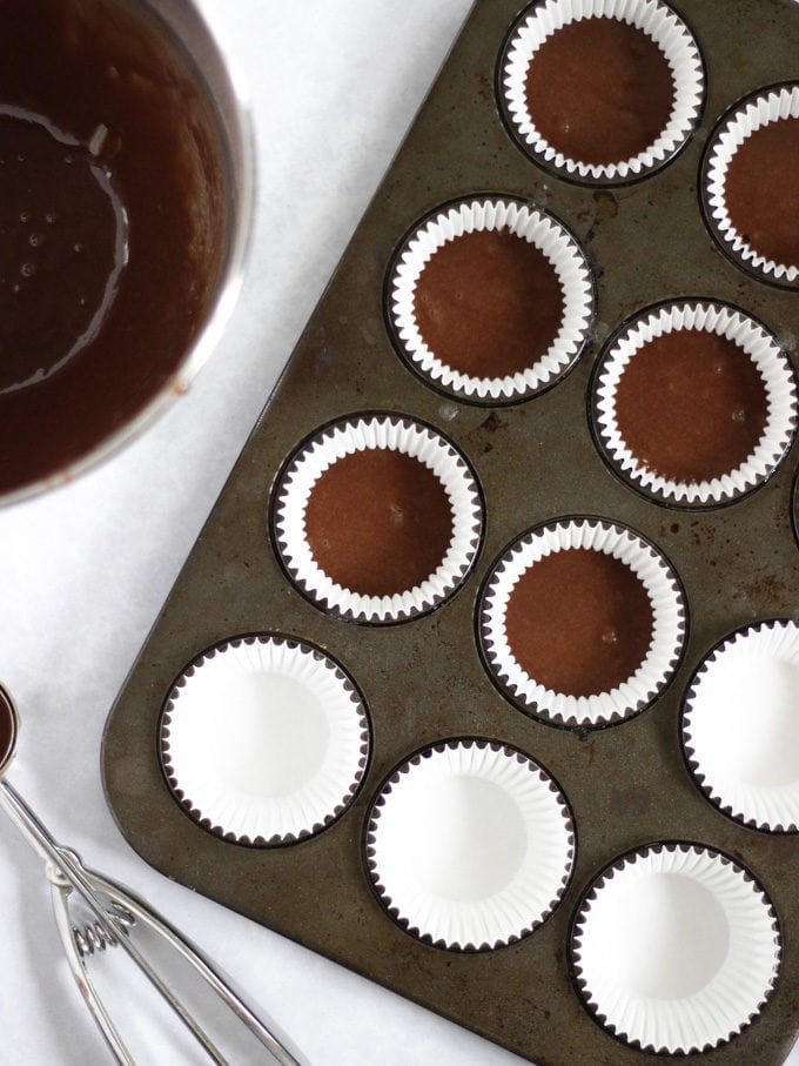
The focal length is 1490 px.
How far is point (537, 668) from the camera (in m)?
0.500
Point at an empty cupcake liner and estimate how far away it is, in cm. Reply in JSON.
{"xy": [469, 844], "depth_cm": 51.3}
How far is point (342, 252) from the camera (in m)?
0.493
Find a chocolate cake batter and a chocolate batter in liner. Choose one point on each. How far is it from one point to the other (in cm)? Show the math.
Chocolate cake batter: pixel (691, 406), depth ≈ 49.7 cm
Chocolate batter in liner: pixel (377, 517), depth ≈ 49.6 cm
Offset across the image ≈ 11.1 cm
Depth offset = 49.7 - 49.6 = 0.1 cm
Straight-line distance = √(offset across the image² + depth offset²) = √(11.1² + 0.1²) = 11.1 cm
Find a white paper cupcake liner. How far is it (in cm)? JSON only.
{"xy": [263, 739], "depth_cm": 50.8}
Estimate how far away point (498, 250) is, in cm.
49.4
